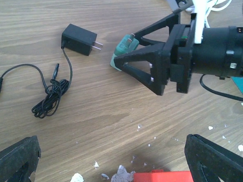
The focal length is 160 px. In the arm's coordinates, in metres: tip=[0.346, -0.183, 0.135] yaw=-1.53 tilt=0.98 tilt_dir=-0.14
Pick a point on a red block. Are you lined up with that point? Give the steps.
Red block: at (165, 178)
Going straight down, the gripper lands at: (88, 163)
Error right in the image ≈ 0.070 m
Error up in the image ≈ -0.019 m
Image right, in the arm's axes = (cos(yaw), sin(yaw)) = (cos(-1.53), sin(-1.53)) = (0.041, -0.999)
Image up, in the arm's axes = (-sin(yaw), cos(yaw)) = (0.999, 0.041)
Move = error right * image right + error up * image up = 0.070 * (0.041, -0.999) + (-0.019) * (0.999, 0.041) = (-0.016, -0.071) m
Goal = tip + move = (0.346, -0.183) + (-0.016, -0.071) = (0.330, -0.254) m
Length of the move = sqrt((-0.016)^2 + (-0.071)^2) = 0.073 m
Lined up (within 0.02 m)? 0.073 >= 0.02, so no
